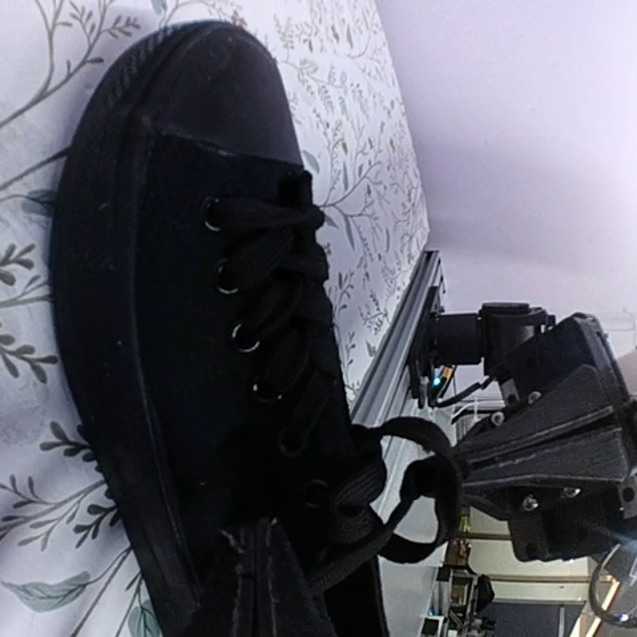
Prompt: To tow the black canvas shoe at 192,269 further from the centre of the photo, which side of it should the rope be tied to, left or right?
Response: left

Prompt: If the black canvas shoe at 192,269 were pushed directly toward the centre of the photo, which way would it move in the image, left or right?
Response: right

